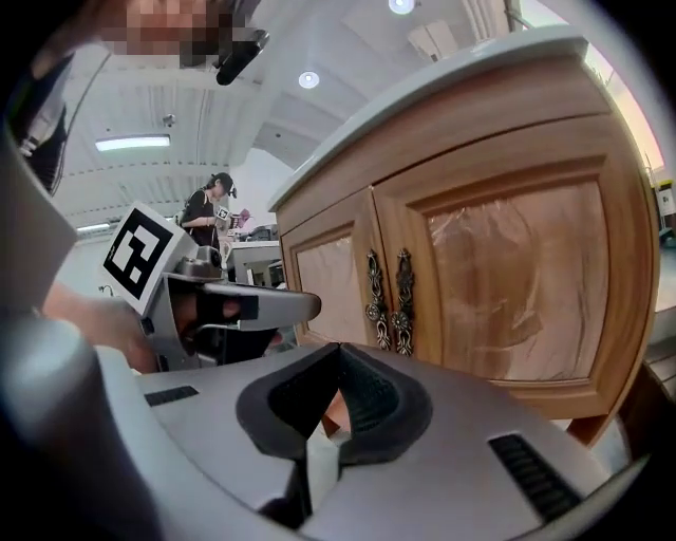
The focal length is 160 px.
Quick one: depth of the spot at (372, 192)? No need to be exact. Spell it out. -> one hundred eighty-two millimetres
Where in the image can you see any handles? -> (373, 312)
